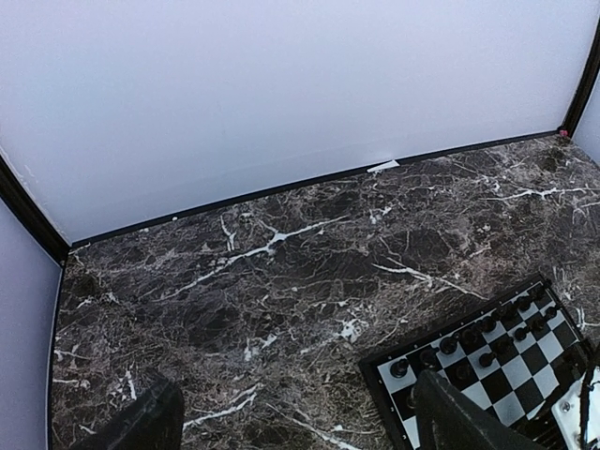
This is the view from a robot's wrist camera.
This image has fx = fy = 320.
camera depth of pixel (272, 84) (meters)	0.401
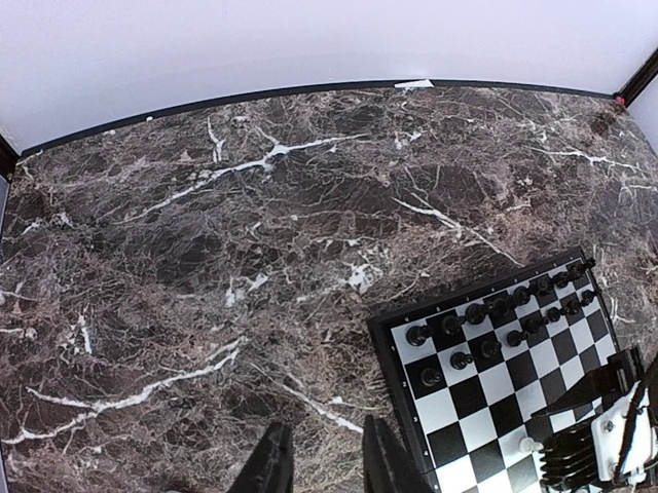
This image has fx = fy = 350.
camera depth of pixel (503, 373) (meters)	0.276
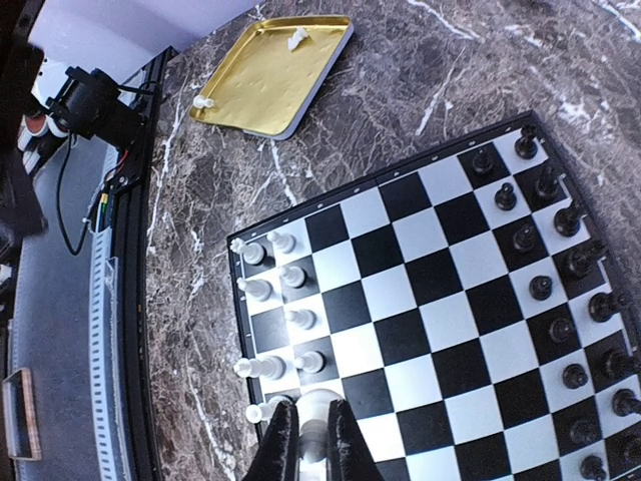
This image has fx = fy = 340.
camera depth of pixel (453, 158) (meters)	0.235
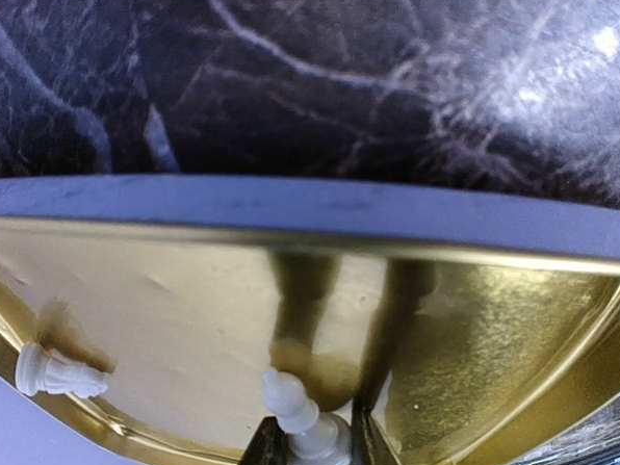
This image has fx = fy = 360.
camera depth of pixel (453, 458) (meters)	0.115
